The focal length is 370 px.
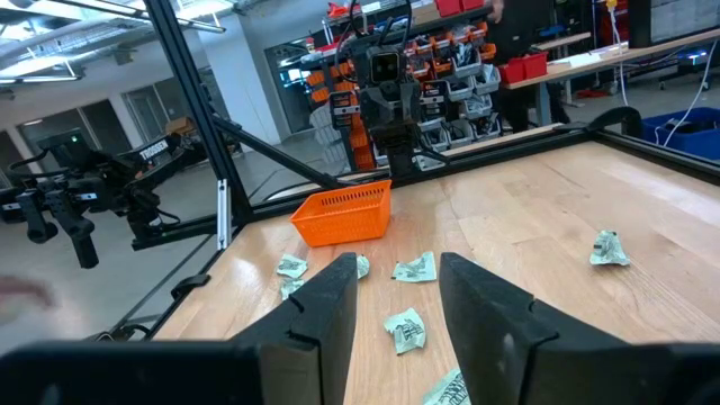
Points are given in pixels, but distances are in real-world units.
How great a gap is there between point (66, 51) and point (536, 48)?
17.739ft

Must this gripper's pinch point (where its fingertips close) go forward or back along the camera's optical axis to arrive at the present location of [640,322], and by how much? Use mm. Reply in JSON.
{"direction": "forward", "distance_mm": 179}

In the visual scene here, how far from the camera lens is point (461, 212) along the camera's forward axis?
562 mm

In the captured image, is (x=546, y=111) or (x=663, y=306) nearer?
(x=663, y=306)

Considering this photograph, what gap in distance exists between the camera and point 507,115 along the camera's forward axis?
94.03 inches

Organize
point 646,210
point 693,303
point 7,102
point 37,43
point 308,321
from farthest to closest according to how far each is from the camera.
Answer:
point 7,102 > point 37,43 > point 646,210 > point 693,303 > point 308,321

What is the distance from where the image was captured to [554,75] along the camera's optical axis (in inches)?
81.40

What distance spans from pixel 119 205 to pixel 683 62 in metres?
4.365

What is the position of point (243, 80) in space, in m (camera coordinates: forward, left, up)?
(5.224, 1.716, 1.817)

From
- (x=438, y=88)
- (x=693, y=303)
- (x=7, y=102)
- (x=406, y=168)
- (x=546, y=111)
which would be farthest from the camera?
(x=7, y=102)

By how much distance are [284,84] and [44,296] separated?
3703 millimetres

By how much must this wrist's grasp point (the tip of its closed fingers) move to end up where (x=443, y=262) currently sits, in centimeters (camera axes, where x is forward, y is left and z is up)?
(-0.6, -1.2, 0.3)

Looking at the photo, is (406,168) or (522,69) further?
(522,69)

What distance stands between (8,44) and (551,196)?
5.898 metres

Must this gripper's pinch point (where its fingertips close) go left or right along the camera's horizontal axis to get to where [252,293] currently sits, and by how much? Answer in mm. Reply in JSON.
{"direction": "left", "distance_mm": 162}

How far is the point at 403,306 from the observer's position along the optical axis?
15.18 inches

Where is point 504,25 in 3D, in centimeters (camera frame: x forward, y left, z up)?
(216.1, -84.3, 108.3)

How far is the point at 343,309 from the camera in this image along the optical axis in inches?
3.10

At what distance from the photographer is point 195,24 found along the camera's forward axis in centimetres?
490.7

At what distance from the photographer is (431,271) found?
16.69 inches

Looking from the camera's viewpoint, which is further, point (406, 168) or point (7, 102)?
point (7, 102)

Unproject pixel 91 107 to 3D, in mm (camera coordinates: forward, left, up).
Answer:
(4827, 3623, 1330)

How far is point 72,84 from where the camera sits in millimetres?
4732

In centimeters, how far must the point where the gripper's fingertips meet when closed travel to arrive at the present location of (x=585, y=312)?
28.1

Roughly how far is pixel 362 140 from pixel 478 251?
223.4 centimetres

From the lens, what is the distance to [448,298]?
0.098 metres

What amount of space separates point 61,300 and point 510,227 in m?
3.583
